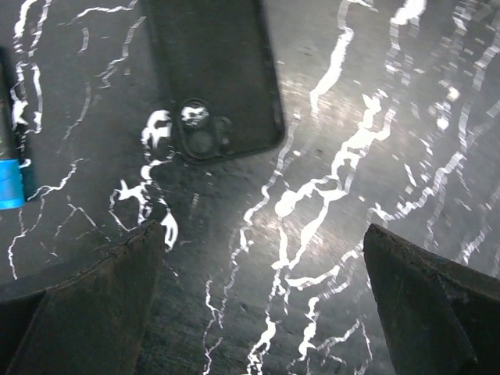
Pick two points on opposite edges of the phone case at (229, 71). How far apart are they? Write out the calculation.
Actual size ≈ 7.7 cm
Edges: (162, 85), (273, 62)
Size in pixels = √((273 - 162)² + (85 - 62)²) = 113 px
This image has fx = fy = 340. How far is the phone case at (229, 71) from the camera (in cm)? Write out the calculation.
Depth = focal length · actual size / size in pixels = 340 · 7.7 / 113 = 23.2 cm
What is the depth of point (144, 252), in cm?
12.7
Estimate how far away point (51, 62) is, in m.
0.219
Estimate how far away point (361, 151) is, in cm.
24.9
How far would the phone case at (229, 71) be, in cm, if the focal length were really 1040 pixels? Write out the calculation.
Depth = focal length · actual size / size in pixels = 1040 · 7.7 / 113 = 70.9 cm
